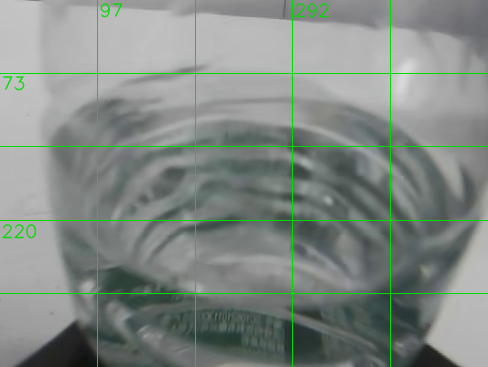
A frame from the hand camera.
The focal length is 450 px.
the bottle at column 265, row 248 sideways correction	Right by 0.5 in.
